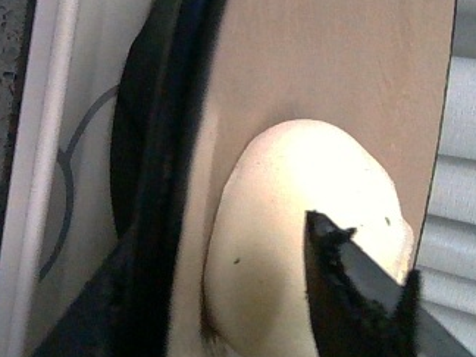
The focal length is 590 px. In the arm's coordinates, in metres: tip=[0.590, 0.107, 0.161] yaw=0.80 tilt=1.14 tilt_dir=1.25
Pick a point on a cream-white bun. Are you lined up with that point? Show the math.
Cream-white bun: pixel (284, 240)
Going straight down, the gripper lands at: (55, 199)
Error right in the image ≈ 0.027 m
Error up in the image ≈ -0.010 m
Image right, in the arm's axes = (cos(yaw), sin(yaw)) = (cos(0.80), sin(0.80)) = (0.697, 0.717)
Image up, in the arm's axes = (-sin(yaw), cos(yaw)) = (-0.717, 0.697)
Move = error right · image right + error up · image up = 0.027 · (0.697, 0.717) + (-0.010) · (-0.717, 0.697) = (0.026, 0.012) m
Goal = tip + move = (0.590, 0.107) + (0.026, 0.012) = (0.616, 0.119) m
Distance to move = √(0.026² + 0.012²) = 0.029 m
Lined up (within 0.02 m)? 0.029 ≥ 0.02, so no
